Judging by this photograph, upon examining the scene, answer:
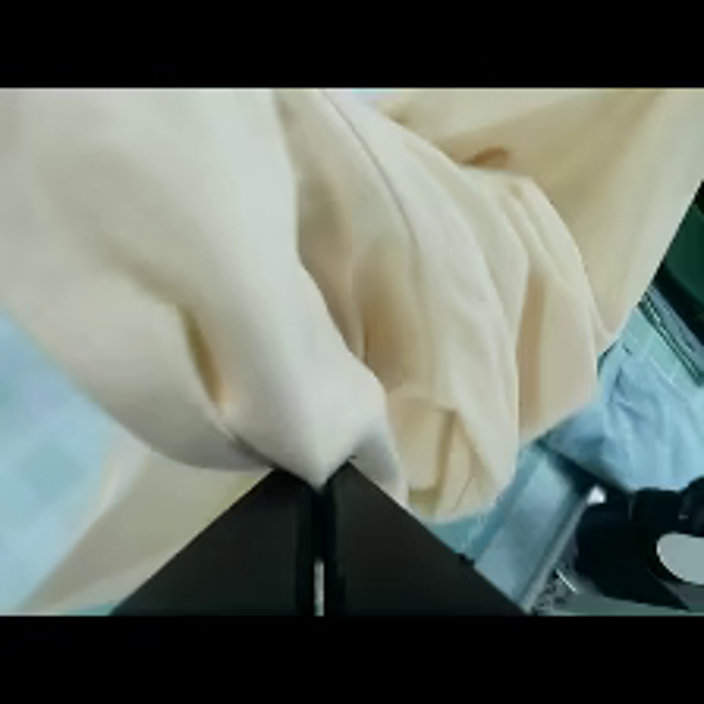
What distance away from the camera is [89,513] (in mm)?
567

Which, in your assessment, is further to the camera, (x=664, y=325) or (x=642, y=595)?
(x=664, y=325)

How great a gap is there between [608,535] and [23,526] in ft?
1.811

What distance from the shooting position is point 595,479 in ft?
2.758

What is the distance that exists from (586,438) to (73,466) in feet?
1.738

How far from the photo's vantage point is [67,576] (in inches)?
20.94

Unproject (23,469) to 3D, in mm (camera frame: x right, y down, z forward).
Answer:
(-227, 79, 562)

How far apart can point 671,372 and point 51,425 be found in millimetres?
747

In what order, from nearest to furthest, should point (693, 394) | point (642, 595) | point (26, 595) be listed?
point (26, 595) → point (642, 595) → point (693, 394)

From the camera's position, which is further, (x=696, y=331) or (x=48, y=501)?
(x=696, y=331)

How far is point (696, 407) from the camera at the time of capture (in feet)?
3.086

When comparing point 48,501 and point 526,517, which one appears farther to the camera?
point 526,517

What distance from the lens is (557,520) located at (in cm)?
79.9

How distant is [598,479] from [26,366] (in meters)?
0.604

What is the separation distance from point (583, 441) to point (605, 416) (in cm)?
4.3

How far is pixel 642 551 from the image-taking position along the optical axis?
726 mm

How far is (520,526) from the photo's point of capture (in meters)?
0.771

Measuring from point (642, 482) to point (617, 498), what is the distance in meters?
0.033

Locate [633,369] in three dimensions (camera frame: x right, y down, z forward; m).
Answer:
(0.365, 0.006, 0.903)

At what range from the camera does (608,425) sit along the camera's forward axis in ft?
2.723

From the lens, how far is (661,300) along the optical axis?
1009 mm

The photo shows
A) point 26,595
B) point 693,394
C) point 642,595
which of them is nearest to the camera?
point 26,595

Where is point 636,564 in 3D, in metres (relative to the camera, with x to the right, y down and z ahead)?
(0.296, 0.192, 0.724)
